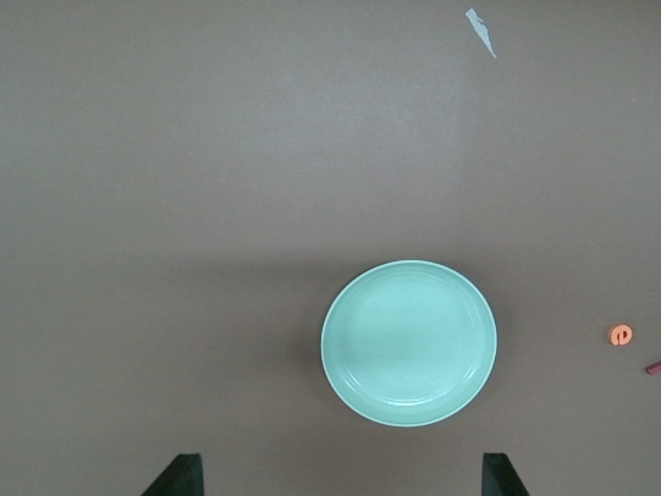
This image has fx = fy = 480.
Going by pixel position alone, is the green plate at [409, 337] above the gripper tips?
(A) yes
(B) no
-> (A) yes
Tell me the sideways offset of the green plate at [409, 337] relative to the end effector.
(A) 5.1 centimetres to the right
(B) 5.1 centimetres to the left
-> (A) 5.1 centimetres to the right
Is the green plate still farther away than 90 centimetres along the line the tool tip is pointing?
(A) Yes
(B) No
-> (B) No
